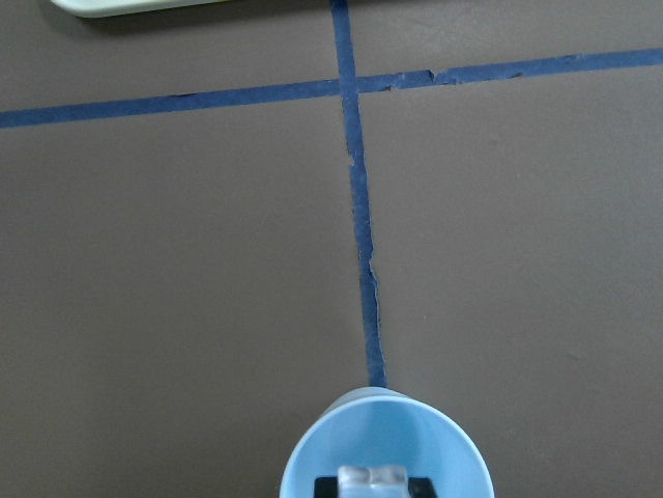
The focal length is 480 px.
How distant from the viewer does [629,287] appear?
260 millimetres

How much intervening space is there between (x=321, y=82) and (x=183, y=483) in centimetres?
23.2

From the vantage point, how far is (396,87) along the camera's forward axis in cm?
27.5

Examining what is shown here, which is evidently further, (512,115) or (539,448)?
(512,115)

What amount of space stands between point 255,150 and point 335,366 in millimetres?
128

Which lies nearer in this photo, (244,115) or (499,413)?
(499,413)

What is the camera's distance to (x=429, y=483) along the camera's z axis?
0.516 ft

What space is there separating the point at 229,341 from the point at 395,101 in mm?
163

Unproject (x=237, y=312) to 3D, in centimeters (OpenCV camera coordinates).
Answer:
(-5.2, 3.6, 26.1)

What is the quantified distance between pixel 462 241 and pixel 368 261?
0.175 ft

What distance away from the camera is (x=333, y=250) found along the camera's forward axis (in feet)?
0.868

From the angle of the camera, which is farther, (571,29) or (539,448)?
(571,29)

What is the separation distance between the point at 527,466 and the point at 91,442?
0.230 m

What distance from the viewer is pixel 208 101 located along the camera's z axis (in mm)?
275

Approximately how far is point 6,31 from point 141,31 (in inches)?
3.18

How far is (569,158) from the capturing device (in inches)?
10.57

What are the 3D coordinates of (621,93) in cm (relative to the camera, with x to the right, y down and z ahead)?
(16.4, -8.8, 27.3)

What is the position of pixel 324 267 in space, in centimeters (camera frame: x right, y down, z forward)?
(-0.4, 1.1, 26.3)

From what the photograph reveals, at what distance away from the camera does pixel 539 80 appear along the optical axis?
0.274m

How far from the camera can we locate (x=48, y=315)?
0.262 metres

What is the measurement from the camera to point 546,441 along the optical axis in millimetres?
251
